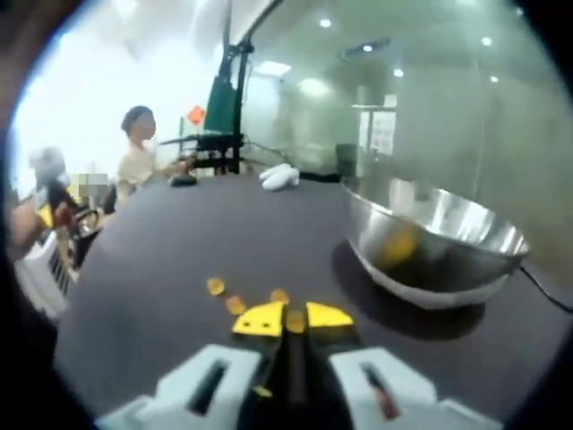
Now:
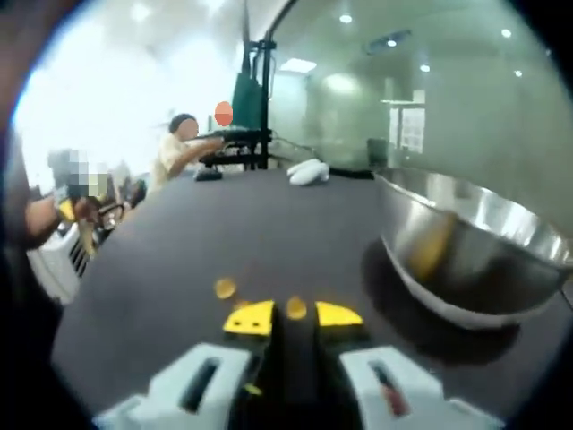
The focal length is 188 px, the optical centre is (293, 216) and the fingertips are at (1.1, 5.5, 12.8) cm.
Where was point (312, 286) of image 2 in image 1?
[289, 281]
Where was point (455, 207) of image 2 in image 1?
[412, 212]
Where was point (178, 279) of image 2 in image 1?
[170, 282]
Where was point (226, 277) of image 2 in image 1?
[214, 277]
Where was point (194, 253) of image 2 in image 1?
[181, 257]
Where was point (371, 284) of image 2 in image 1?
[342, 278]
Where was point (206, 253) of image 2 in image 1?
[192, 257]
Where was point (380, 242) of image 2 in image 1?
[348, 243]
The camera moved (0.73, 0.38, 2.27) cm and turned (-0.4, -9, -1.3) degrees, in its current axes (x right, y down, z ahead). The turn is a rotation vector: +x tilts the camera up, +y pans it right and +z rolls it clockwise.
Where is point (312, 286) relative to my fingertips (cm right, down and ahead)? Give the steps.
In image 1: (289, 281)
Lens distortion: small
Corrected for the turn = (289, 281) rotated by (0.4, 9, 1.3) degrees = (317, 280)
Parallax in y = 280 - 286 = -6 px, too small to triangulate
Estimated depth ~ 14.9 cm
Right of the camera ~ 1.5 cm
Down from the camera ~ 5.8 cm
Offset = (right, down, depth) - fingertips = (1.5, 5.8, 14.9) - (1.1, 5.5, 12.8) = (0.4, 0.3, 2.1) cm
Would the fingertips close on that exact spot? no
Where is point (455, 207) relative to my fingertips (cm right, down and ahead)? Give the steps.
In image 1: (412, 212)
Lens distortion: too large to triangulate
Estimated depth ~ 14.8 cm
Right of the camera ~ 17.5 cm
Down from the camera ~ -1.0 cm
Offset = (right, down, depth) - fingertips = (17.5, -1.0, 14.8) - (1.1, 5.5, 12.8) = (16.4, -6.5, 2.0) cm
Would the fingertips close on that exact spot? no
